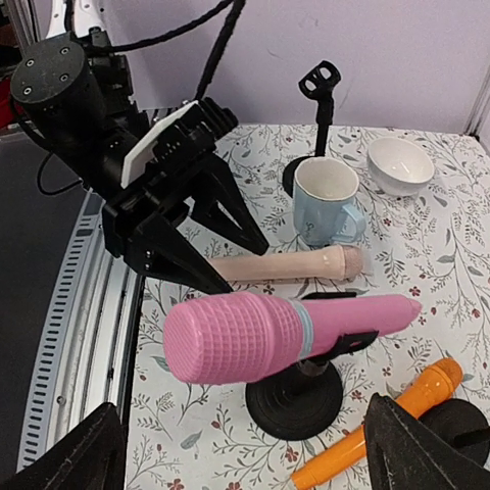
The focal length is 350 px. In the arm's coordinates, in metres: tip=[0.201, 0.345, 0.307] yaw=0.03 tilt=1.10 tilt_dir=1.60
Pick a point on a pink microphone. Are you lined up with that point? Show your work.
Pink microphone: pixel (235, 337)
Spot straight below the gripper: (246, 459)
Gap right in the picture ≈ -0.004 m
Gap up in the picture ≈ 0.040 m
Picture right, in the arm's axes = (cos(yaw), sin(yaw)) = (cos(0.03), sin(0.03)) = (1.000, 0.030)
Picture up, in the arm's axes = (-sin(yaw), cos(yaw)) = (-0.030, 1.000)
Move = gap right * picture right + gap up * picture up = -0.004 * (1.000, 0.030) + 0.040 * (-0.030, 1.000) = (-0.005, 0.040) m
Goal = tip + move = (0.201, 0.345) + (-0.005, 0.040) = (0.196, 0.385) m
Distance to move = sqrt((-0.005)^2 + 0.040^2) = 0.040 m
Lined up (within 0.02 m)? 0.040 >= 0.02, so no
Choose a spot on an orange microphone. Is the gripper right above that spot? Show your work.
Orange microphone: pixel (439, 380)
Spot straight below the gripper: (246, 459)
Gap right in the picture ≈ 0.221 m
Gap up in the picture ≈ 0.059 m
Picture right, in the arm's axes = (cos(yaw), sin(yaw)) = (cos(0.03), sin(0.03)) = (1.000, 0.030)
Picture up, in the arm's axes = (-sin(yaw), cos(yaw)) = (-0.030, 1.000)
Move = gap right * picture right + gap up * picture up = 0.221 * (1.000, 0.030) + 0.059 * (-0.030, 1.000) = (0.219, 0.066) m
Goal = tip + move = (0.201, 0.345) + (0.219, 0.066) = (0.420, 0.411) m
Distance to move = sqrt(0.219^2 + 0.066^2) = 0.229 m
Lined up (within 0.02 m)? 0.229 >= 0.02, so no
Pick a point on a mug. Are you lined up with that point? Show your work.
Mug: pixel (326, 184)
Spot straight below the gripper: (246, 459)
Gap right in the picture ≈ 0.117 m
Gap up in the picture ≈ 0.327 m
Picture right, in the arm's axes = (cos(yaw), sin(yaw)) = (cos(0.03), sin(0.03)) = (1.000, 0.030)
Picture up, in the arm's axes = (-sin(yaw), cos(yaw)) = (-0.030, 1.000)
Move = gap right * picture right + gap up * picture up = 0.117 * (1.000, 0.030) + 0.327 * (-0.030, 1.000) = (0.107, 0.331) m
Goal = tip + move = (0.201, 0.345) + (0.107, 0.331) = (0.308, 0.676) m
Distance to move = sqrt(0.107^2 + 0.331^2) = 0.348 m
Lined up (within 0.02 m)? 0.348 >= 0.02, so no
